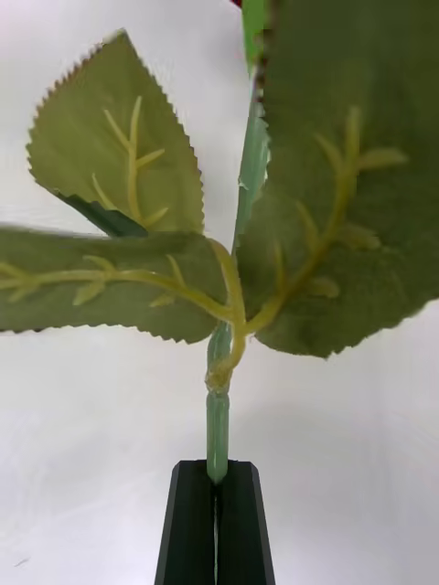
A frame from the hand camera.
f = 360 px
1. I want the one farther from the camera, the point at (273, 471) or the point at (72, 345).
the point at (273, 471)
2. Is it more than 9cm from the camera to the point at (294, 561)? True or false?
true
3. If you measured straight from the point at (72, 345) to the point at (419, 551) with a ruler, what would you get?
23.0cm
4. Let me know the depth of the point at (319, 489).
19.2cm
